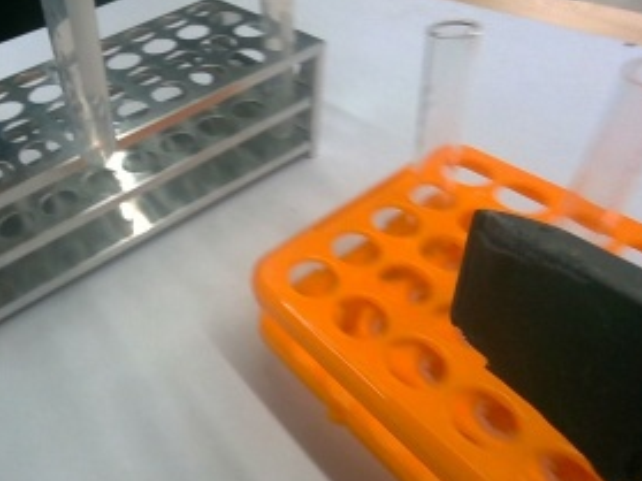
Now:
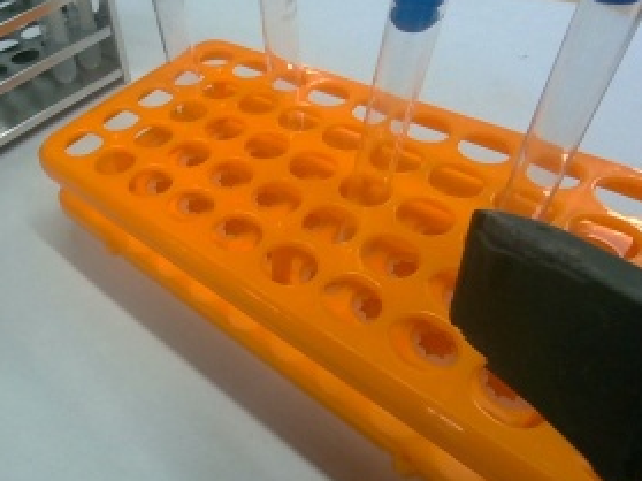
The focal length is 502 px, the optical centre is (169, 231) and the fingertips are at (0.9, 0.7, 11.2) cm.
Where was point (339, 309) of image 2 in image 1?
out of view
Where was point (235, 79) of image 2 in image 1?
[494, 204]
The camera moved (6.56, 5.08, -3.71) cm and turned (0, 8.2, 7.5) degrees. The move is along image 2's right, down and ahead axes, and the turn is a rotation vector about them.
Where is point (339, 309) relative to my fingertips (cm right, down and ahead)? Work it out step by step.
In image 1: out of view, so can't triangulate
Depth ≈ 14.9 cm
Right of the camera = (x - centre x) * depth / focal length = (339 - 169) * 14.9 / 502 = 5.0 cm
Down from the camera = (y - centre y) * depth / focal length = (309 - 231) * 14.9 / 502 = 2.3 cm
From the fingertips = (right, down, depth) - fingertips = (5.0, 2.3, 14.9) - (0.9, 0.7, 11.2) = (4.1, 1.6, 3.7) cm
Between the fingers? no
